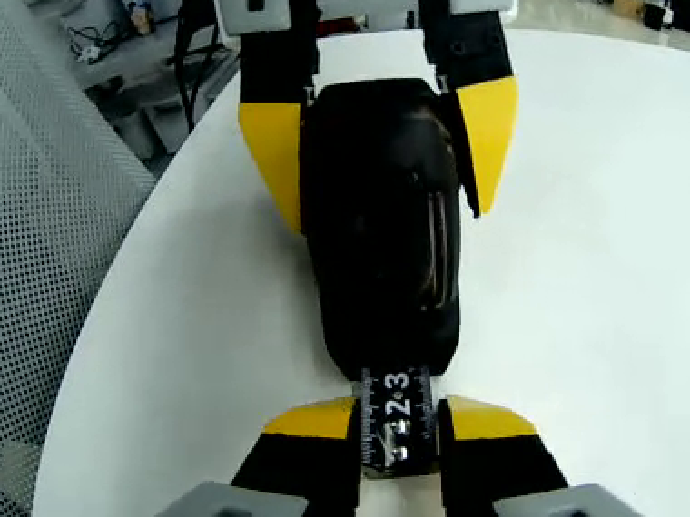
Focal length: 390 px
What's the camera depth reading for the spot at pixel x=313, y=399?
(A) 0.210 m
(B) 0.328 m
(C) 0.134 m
C
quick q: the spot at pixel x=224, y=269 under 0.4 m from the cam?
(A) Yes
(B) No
A
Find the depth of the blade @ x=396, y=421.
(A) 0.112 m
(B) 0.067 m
A
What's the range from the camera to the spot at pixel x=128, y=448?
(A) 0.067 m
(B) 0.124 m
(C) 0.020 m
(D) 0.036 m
B
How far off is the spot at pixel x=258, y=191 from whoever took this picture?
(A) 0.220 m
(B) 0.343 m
A
